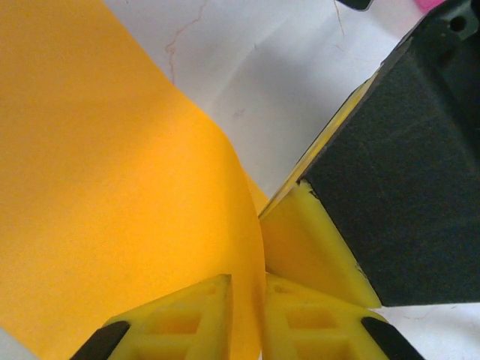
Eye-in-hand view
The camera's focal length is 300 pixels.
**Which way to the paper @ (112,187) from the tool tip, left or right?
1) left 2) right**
1) left

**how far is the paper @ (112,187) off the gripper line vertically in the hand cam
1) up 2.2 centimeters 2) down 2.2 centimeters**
1) up 2.2 centimeters

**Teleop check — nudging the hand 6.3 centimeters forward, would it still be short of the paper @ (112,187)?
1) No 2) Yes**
1) No

